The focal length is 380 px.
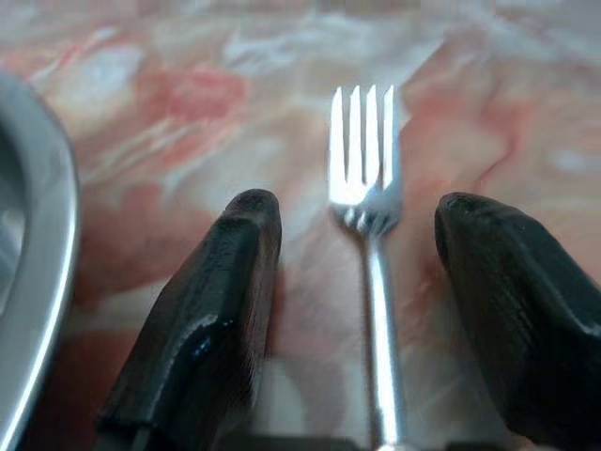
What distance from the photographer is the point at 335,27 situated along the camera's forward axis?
7.65 inches

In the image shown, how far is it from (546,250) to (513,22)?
0.607 ft

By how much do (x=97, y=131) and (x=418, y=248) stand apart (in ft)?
0.415

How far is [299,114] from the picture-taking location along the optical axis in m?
0.148

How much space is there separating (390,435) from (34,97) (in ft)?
0.352

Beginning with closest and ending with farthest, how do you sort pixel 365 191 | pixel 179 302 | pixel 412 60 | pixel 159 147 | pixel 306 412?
1. pixel 179 302
2. pixel 306 412
3. pixel 365 191
4. pixel 159 147
5. pixel 412 60

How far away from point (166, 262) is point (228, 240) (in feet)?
0.158

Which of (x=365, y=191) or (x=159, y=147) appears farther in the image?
(x=159, y=147)

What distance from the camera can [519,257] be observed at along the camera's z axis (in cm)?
6.4

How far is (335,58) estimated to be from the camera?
174 millimetres

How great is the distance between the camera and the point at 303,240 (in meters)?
0.114

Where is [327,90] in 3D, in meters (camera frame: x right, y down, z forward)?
(0.011, -0.054, 0.157)

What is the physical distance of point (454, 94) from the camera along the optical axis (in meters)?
0.154

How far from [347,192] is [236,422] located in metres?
0.071

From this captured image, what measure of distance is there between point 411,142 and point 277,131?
4.9cm

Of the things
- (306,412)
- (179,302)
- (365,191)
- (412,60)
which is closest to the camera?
(179,302)

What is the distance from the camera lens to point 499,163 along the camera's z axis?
0.130m

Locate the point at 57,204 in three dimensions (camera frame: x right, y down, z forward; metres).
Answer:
(-0.043, -0.003, 0.067)

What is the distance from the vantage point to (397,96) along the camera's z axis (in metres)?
0.153

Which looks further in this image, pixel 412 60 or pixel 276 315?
pixel 412 60

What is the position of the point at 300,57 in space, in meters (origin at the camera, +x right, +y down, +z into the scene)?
(-0.001, -0.076, 0.175)

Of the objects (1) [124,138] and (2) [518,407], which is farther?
(1) [124,138]

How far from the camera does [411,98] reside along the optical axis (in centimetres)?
15.2
